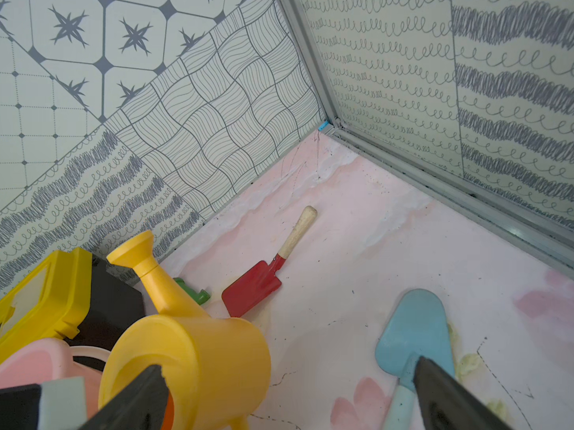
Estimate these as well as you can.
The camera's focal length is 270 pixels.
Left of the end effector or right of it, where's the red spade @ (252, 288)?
left
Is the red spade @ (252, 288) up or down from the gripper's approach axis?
down
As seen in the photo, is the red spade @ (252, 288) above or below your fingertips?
above
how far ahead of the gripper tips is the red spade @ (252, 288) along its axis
around 28.0 cm
